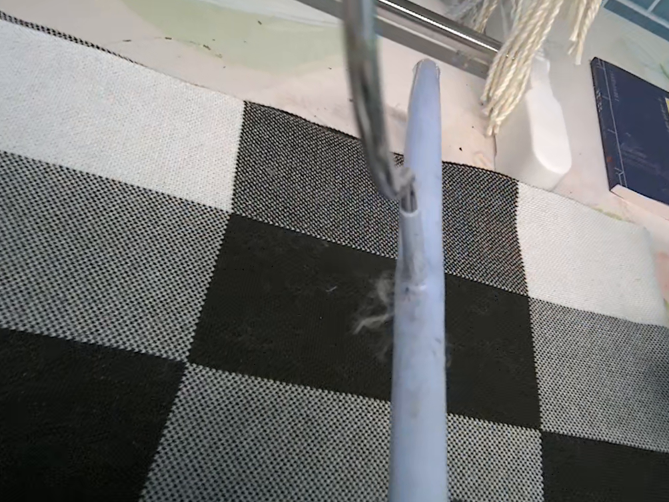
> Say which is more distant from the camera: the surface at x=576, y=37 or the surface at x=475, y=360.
The surface at x=576, y=37
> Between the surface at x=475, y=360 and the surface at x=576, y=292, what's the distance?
3.8 inches
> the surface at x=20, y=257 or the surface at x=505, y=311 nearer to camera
The surface at x=20, y=257
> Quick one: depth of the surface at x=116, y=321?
7.6 inches
